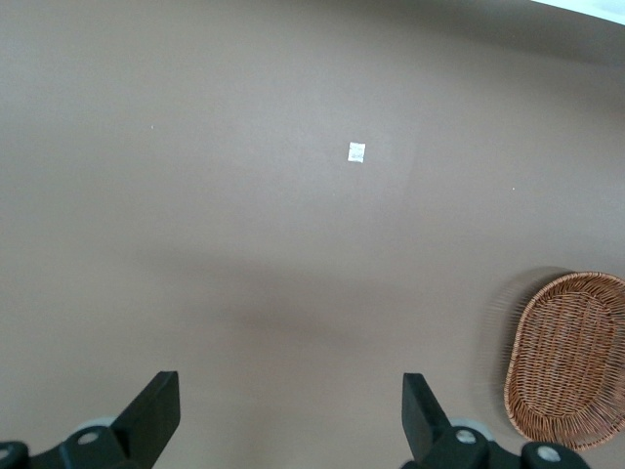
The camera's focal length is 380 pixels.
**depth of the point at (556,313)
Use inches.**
24.9 inches

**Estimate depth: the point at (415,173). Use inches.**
23.4 inches

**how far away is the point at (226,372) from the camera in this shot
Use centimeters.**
62.9 centimeters

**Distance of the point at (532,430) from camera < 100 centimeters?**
yep

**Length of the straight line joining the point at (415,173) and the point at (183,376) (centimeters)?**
50.4 centimeters

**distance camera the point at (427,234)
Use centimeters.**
60.9 centimeters

